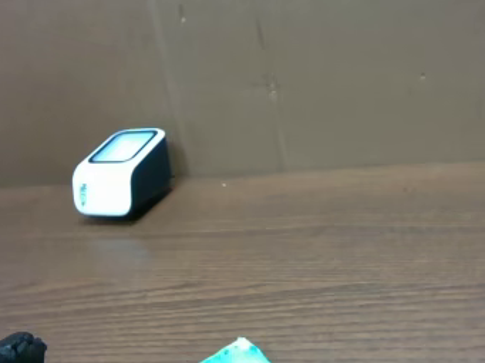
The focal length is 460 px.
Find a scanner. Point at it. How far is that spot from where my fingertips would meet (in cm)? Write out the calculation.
Where the fingertips would meet: pixel (283, 360), depth: about 9.5 cm
Scanner: pixel (120, 172), depth: about 55.4 cm
Ahead = object depth - fingertip depth = 55.4 - 9.5 = 45.9 cm
Right of the fingertips: about -19.7 cm
Down from the fingertips: about -5.6 cm
Distance = sqrt(ahead^2 + right^2 + down^2) = sqrt(45.9^2 + (-19.7)^2 + (-5.6)^2) = 50.3 cm
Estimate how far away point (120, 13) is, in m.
0.607
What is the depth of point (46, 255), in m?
0.538
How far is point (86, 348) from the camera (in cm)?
38.3
